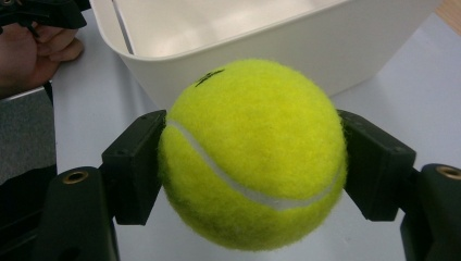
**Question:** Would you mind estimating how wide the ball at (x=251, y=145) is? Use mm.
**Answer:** 63 millimeters

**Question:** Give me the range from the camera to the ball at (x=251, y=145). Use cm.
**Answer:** 6.6 centimeters

